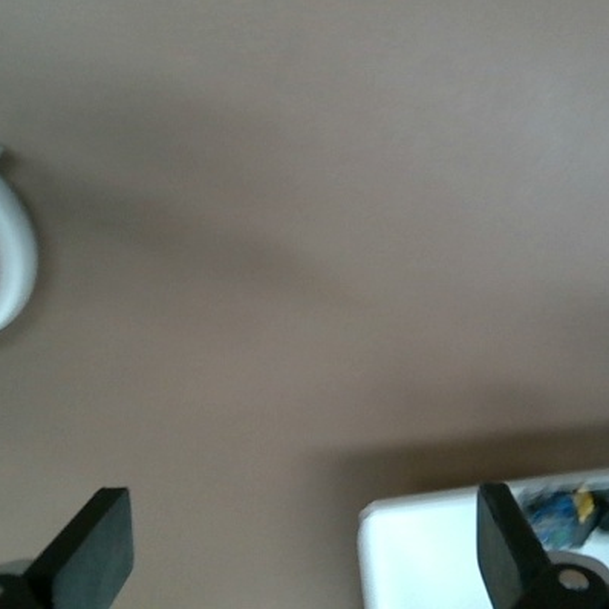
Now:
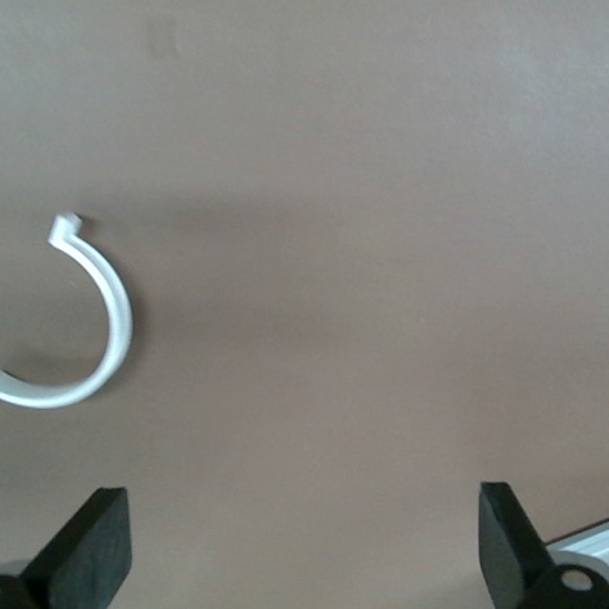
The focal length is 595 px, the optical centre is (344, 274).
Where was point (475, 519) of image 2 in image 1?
[346, 585]
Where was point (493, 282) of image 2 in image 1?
[441, 356]
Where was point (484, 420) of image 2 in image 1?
[386, 491]
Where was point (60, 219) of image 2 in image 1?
out of view
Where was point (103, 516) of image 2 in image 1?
on the gripper
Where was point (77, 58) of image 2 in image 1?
out of view
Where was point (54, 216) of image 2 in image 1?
out of view
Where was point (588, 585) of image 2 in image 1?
on the gripper
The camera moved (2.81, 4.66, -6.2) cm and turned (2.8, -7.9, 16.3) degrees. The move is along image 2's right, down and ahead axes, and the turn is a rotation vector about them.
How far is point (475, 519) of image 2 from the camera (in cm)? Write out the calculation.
Same point in image 1: (346, 585)
Lens distortion: small
With the camera's turn undone = (346, 585) rotated by (-2.8, 7.9, -16.3) degrees = (525, 604)
Shift in y = 604 − 519 = 85 px
Pixels from centre = 604 − 274 = 330 px
Depth = (focal length × move down − pixels from centre × move ahead) / shift = (595 × 4.66 − 330 × (-6.2)) / 85 = (2772.7 − (-2046)) / 85 = 4818.7 / 85 = 56.7 cm
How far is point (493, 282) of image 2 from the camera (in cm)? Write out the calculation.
Same point in image 1: (441, 356)
Lens distortion: small
With the camera's turn undone = (441, 356) rotated by (-2.8, 7.9, -16.3) degrees = (552, 345)
Shift in y = 345 − 282 = 63 px
Pixels from centre = 345 − 274 = 71 px
Depth = (focal length × move down − pixels from centre × move ahead) / shift = (595 × 4.66 − 71 × (-6.2)) / 63 = (2772.7 − (-440.2)) / 63 = 3212.9 / 63 = 51.0 cm
